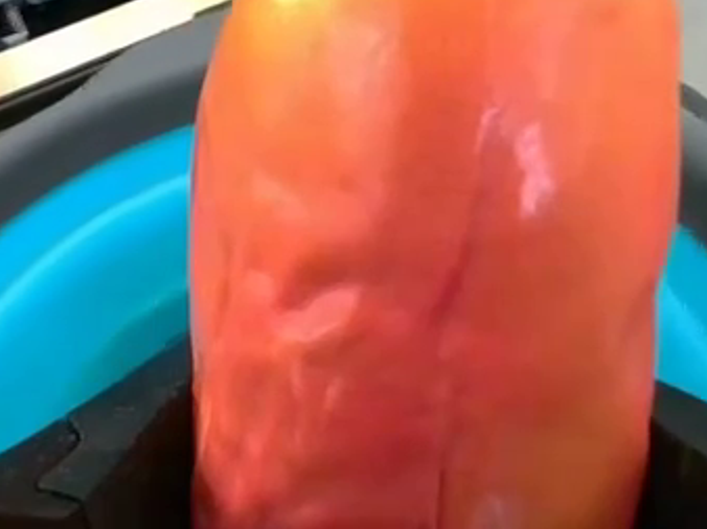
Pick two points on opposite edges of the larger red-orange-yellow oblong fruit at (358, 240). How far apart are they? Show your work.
Actual size ≈ 5.0 cm
Endpoints: (191, 240), (668, 240)
Size in pixels = 668 - 191 = 477 px
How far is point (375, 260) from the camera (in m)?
0.063
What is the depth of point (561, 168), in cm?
6.1
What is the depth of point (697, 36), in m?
1.889
